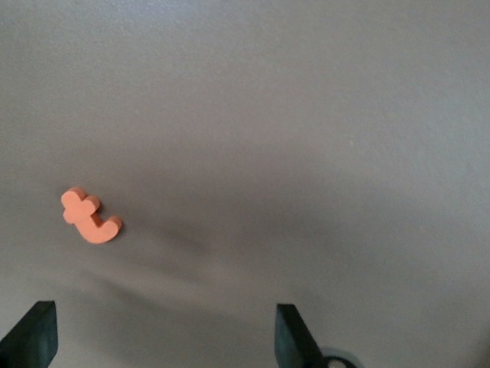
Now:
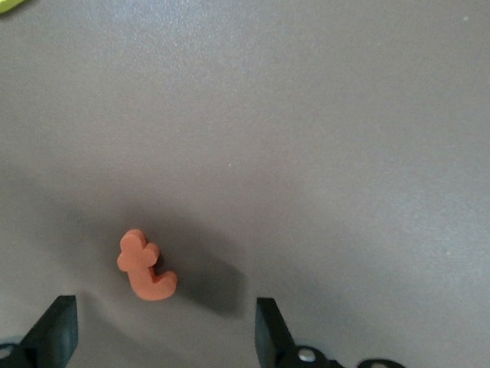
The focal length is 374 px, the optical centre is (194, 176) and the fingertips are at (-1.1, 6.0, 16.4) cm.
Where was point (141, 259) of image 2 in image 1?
[82, 210]
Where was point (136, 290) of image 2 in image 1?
[86, 237]
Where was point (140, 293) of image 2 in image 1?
[89, 238]
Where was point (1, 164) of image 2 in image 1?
out of view
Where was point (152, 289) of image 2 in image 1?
[99, 233]
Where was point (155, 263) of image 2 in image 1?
[95, 210]
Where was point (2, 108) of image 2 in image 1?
out of view
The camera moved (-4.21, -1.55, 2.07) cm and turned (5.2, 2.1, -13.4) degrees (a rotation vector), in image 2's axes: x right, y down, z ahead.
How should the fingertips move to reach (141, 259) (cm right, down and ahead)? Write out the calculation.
Same point in image 1: (82, 210)
Lens distortion: small
With the camera's turn undone = (82, 210) rotated by (-5.2, -2.1, 13.4) degrees = (57, 216)
Disparity in x = 57 - 141 = -84 px
Pixels from centre = 57 - 194 = -137 px
Depth = (focal length * move right - pixels from centre * move ahead) / disparity = (374 * (-4.21) - (-137) * 2.07) / (-84) = (-1574.54 - (-283.59)) / (-84) = -1290.95 / (-84) = 15.4 cm
Right of the camera = (x - centre x) * depth / focal length = (141 - 194) * 15.4 / 374 = -2.2 cm
Down from the camera = (y - centre y) * depth / focal length = (259 - 176) * 15.4 / 374 = 3.4 cm
From the fingertips = (right, down, depth) - fingertips = (-2.2, 3.4, 15.4) - (-1.1, 6.0, 16.4) = (-1.1, -2.6, -1.0) cm
Is that point where the fingertips would close? no
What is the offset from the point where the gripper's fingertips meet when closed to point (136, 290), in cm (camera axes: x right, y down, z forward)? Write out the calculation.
Same point in image 1: (86, 237)
Lens distortion: small
With the camera's turn undone = (86, 237) rotated by (-5.2, -2.1, 13.4) degrees = (54, 244)
Disparity in x = 54 - 136 = -82 px
Pixels from centre = 54 - 194 = -140 px
Depth = (focal length * move right - pixels from centre * move ahead) / disparity = (374 * (-4.21) - (-140) * 2.07) / (-82) = (-1574.54 - (-289.8)) / (-82) = -1284.74 / (-82) = 15.7 cm
Right of the camera = (x - centre x) * depth / focal length = (136 - 194) * 15.7 / 374 = -2.4 cm
Down from the camera = (y - centre y) * depth / focal length = (290 - 176) * 15.7 / 374 = 4.8 cm
From the fingertips = (right, down, depth) - fingertips = (-2.4, 4.8, 15.7) - (-1.1, 6.0, 16.4) = (-1.3, -1.2, -0.7) cm
Is that point where the fingertips would close? maybe
